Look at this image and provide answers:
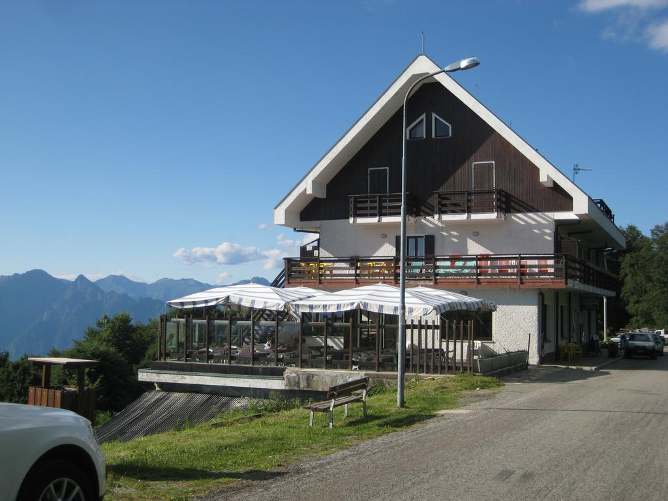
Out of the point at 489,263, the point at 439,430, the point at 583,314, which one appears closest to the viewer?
the point at 439,430

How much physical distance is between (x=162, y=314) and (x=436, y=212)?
42.8ft

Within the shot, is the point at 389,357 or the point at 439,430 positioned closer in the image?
the point at 439,430

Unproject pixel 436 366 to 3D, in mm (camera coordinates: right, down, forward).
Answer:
(3046, 3455, 20516)

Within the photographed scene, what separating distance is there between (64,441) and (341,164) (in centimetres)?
2835

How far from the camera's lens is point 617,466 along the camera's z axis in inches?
345

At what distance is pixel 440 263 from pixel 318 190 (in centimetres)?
702

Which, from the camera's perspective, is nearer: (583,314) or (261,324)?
(261,324)

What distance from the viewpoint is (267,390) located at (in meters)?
21.3

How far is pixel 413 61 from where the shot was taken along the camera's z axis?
30.1 m

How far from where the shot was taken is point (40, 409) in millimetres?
5887

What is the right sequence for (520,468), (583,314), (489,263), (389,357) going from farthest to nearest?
(583,314) > (489,263) > (389,357) > (520,468)

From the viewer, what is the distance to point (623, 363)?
31047 millimetres

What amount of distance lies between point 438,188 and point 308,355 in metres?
12.6

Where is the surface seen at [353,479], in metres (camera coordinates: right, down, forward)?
(0.23, 2.76, 8.27)

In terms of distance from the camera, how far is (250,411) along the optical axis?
19062 millimetres

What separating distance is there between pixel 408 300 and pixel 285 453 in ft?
34.8

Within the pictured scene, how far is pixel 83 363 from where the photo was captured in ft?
32.3

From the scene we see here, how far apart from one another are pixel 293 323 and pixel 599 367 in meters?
13.0

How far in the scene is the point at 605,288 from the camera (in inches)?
1531

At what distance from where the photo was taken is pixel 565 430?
11469 millimetres

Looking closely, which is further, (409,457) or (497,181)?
(497,181)

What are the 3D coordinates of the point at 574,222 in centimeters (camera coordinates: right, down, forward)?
(1037, -120, 2966)
